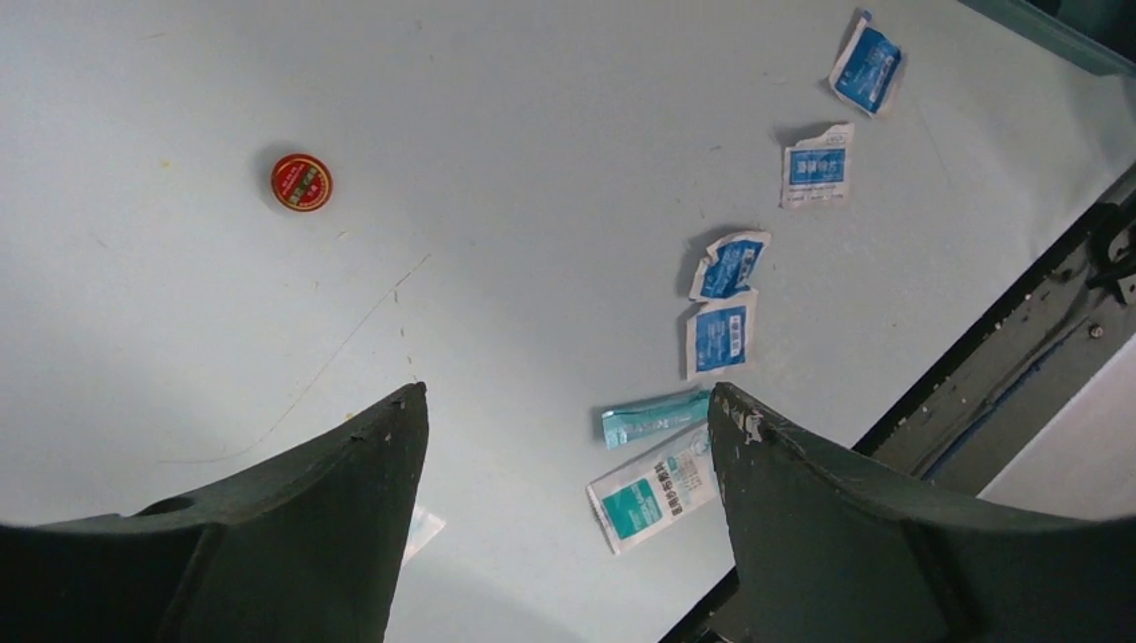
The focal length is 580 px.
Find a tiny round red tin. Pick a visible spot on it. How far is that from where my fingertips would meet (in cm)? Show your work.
Where the fingertips would meet: pixel (565, 396), depth ≈ 14.9 cm
Tiny round red tin: pixel (302, 177), depth ≈ 26.1 cm
Ahead = object depth − fingertip depth = 26.1 − 14.9 = 11.2 cm
Right of the fingertips ≈ -12.1 cm
Down from the fingertips ≈ -8.5 cm
Straight-line distance = √(ahead² + right² + down²) = √(11.2² + (-12.1)² + (-8.5)²) = 18.5 cm
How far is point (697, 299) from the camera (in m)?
0.34
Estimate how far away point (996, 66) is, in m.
0.37
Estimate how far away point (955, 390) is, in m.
0.43
